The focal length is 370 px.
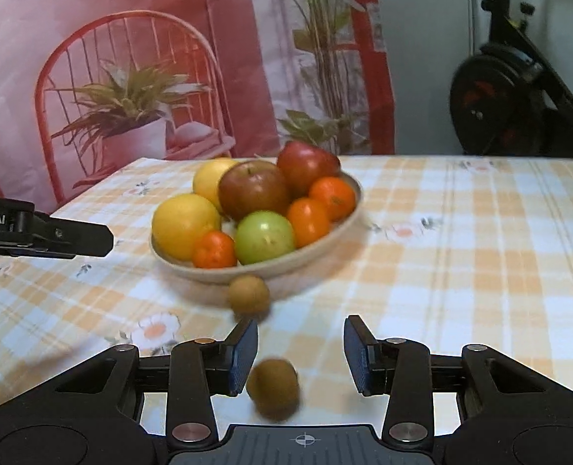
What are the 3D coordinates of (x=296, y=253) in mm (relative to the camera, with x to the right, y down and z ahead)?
(7, 15, 251)

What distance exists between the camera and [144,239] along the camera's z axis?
38.2cm

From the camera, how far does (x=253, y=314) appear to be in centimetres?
23.8

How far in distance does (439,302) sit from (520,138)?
1.154m

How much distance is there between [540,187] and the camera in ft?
1.024

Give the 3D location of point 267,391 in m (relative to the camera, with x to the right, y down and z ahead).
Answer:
(-0.010, 0.077, 0.167)

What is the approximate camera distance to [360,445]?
53mm

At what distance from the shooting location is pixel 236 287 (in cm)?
23.8

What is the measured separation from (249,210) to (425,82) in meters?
1.364

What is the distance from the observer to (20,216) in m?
0.133

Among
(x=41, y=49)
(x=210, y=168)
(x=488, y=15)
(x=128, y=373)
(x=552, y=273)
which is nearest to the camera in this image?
(x=128, y=373)

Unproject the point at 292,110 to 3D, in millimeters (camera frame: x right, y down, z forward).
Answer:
(14, -303, 880)

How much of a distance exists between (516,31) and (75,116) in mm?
1259

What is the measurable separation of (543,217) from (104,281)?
408 mm

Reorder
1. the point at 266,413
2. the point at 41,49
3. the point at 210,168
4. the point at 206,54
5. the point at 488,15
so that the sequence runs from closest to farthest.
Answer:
the point at 266,413
the point at 210,168
the point at 41,49
the point at 206,54
the point at 488,15

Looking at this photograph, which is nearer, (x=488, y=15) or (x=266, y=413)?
(x=266, y=413)

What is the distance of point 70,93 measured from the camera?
60.7 cm

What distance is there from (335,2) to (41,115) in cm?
74.4

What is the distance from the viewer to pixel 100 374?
0.075 m

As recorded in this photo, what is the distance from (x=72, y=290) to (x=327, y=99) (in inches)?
30.81

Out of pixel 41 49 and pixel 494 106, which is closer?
pixel 41 49

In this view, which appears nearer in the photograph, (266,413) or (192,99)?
(266,413)

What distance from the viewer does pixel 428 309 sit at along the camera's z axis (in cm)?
21.5
